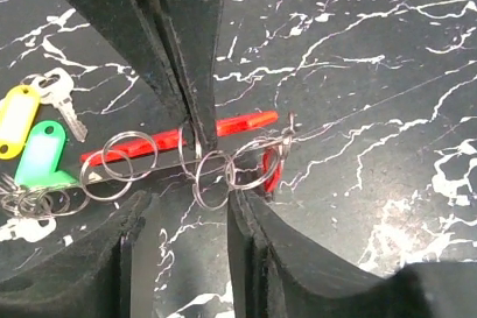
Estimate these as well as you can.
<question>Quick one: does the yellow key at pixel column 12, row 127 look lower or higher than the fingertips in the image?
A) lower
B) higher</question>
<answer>B</answer>
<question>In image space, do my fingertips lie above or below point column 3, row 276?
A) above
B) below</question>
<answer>A</answer>
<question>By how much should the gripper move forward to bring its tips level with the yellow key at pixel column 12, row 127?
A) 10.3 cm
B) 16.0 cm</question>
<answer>A</answer>
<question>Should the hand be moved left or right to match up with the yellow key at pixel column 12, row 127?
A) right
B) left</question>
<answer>B</answer>
